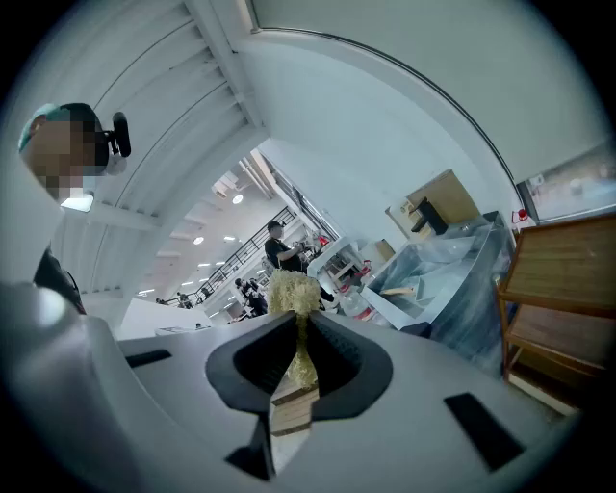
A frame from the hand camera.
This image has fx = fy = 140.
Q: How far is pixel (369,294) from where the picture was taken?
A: About 61.6cm from the camera.
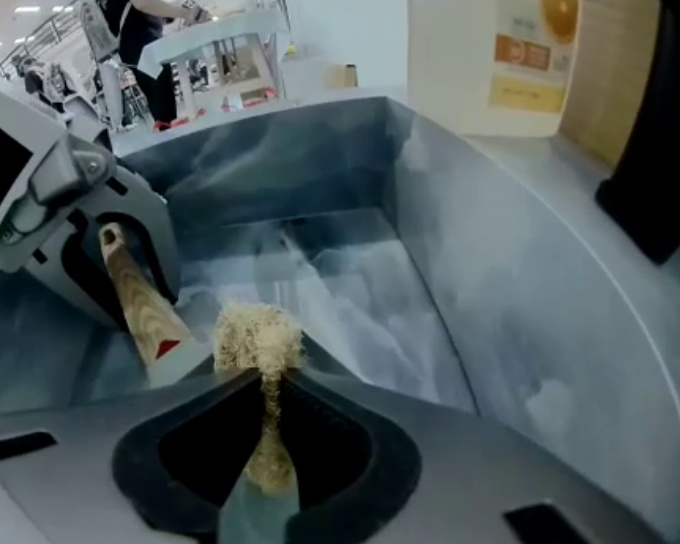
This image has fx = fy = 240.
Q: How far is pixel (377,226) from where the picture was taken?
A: About 28.1cm from the camera.
